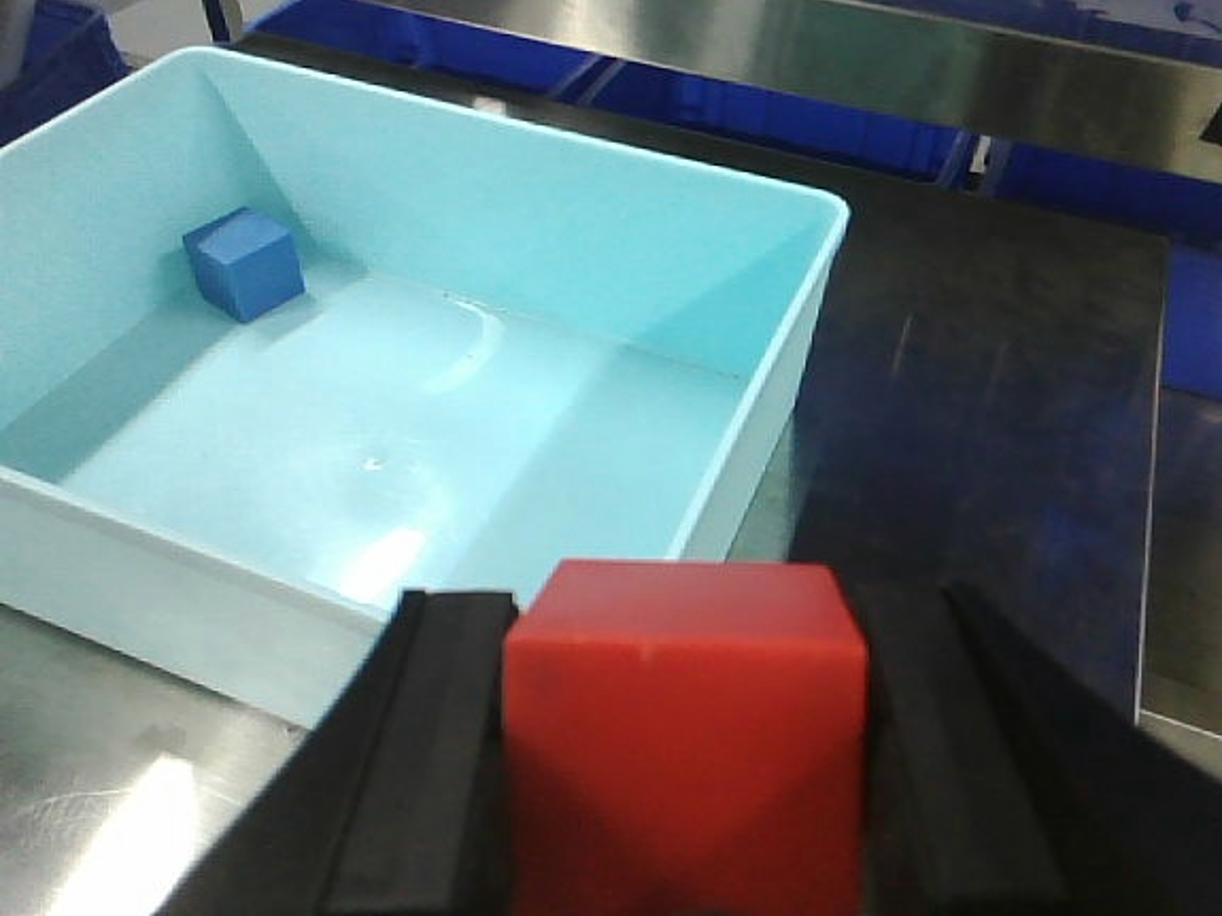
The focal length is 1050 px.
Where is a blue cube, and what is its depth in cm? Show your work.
Position in the image: (245, 264)
Endpoints: (197, 287), (294, 239)
Size in pixels = √((294 - 197)² + (287 - 239)²) = 108 px
Real size ≈ 5.1 cm
Distance = focal length × real size / size in pixels = 1050 × 5.1 / 108 = 49.6 cm
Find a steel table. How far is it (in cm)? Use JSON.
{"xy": [999, 385], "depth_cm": 48.5}
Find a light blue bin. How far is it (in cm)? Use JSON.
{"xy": [776, 375], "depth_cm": 35.8}
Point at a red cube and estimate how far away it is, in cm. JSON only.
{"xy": [685, 736], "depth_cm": 9.7}
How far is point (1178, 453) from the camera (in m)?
1.07
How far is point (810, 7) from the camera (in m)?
0.56
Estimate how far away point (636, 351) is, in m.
0.49
